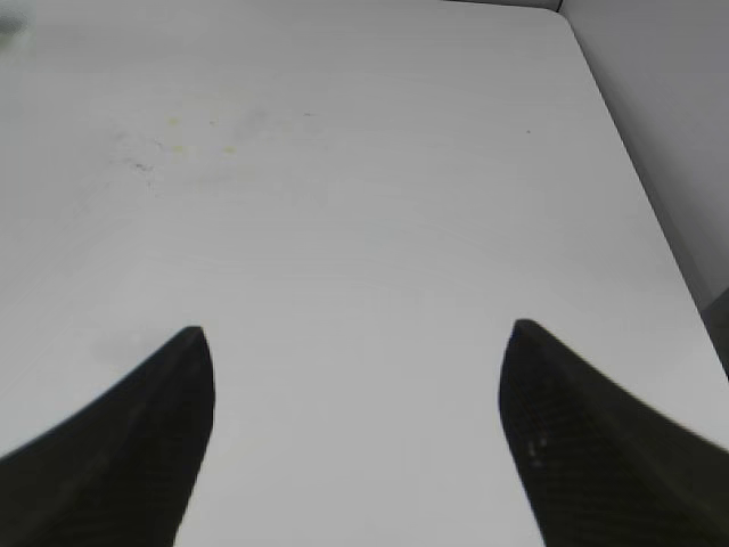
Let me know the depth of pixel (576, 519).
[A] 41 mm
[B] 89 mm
[B] 89 mm
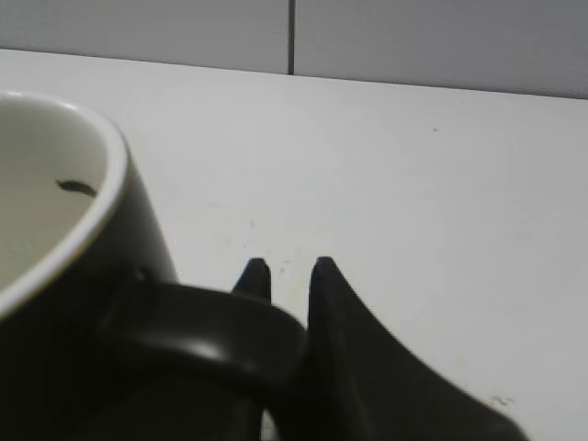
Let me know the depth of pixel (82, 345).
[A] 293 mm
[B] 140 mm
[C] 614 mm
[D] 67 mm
[D] 67 mm
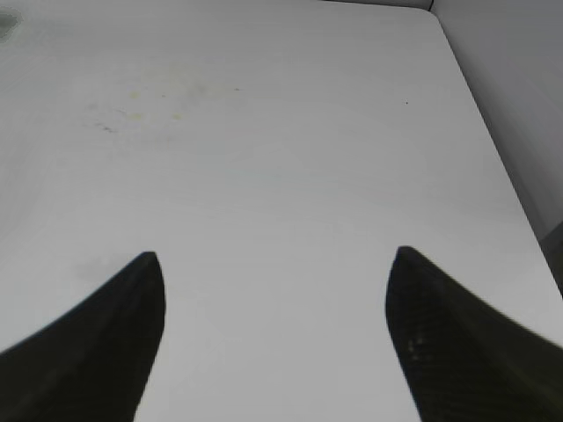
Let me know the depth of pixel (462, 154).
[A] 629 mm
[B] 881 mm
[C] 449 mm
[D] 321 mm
[C] 449 mm
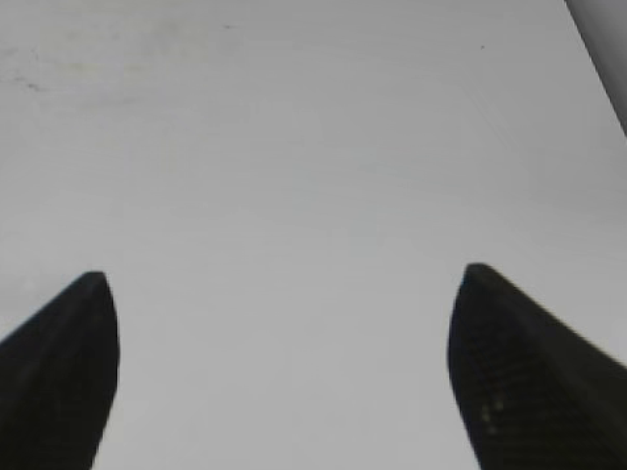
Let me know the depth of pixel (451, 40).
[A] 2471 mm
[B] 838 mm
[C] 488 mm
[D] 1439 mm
[C] 488 mm
